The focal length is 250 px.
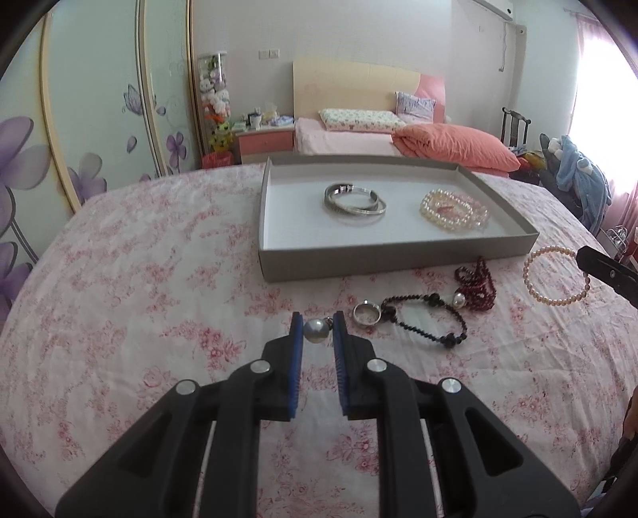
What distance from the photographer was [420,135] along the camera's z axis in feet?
3.677

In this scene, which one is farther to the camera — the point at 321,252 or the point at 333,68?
the point at 333,68

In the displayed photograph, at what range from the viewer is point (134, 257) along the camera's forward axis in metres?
0.218

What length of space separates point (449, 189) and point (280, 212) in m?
0.270

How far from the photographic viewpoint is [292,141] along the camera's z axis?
177.2cm

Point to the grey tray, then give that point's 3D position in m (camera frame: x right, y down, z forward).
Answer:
(398, 261), at (0.068, 0.001, 0.201)

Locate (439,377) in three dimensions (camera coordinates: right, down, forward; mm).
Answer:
(82, 80, 137)

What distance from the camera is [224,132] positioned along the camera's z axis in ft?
5.638

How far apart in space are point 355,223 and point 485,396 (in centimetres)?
20.8

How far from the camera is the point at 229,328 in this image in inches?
6.53

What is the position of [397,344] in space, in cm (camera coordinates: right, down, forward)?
(5.6, 5.9, 15.9)

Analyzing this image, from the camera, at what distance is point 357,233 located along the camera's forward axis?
0.814ft

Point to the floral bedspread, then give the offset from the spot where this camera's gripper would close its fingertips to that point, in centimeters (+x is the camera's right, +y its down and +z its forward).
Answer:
(139,287), offset (-17.0, -0.9, 5.8)

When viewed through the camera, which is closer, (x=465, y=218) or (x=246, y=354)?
(x=246, y=354)

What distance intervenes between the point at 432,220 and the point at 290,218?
0.551 ft

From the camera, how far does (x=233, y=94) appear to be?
1697 millimetres

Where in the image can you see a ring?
[367, 313]

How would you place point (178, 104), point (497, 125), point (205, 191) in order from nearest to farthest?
1. point (205, 191)
2. point (178, 104)
3. point (497, 125)

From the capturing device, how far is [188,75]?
1398mm

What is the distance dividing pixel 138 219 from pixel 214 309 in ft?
0.718

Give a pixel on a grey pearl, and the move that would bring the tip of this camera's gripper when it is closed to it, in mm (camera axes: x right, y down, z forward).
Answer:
(316, 330), offset (-1, 1, -9)

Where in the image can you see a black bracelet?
(422, 319)

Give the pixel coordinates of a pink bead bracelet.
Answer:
(556, 275)
